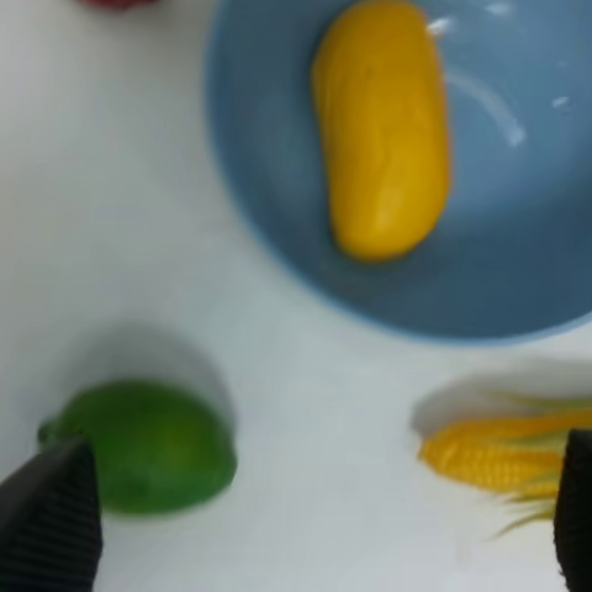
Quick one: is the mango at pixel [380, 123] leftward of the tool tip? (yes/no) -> no
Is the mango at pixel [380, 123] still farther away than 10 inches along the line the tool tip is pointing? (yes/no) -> no
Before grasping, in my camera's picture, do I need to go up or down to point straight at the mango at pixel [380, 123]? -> up
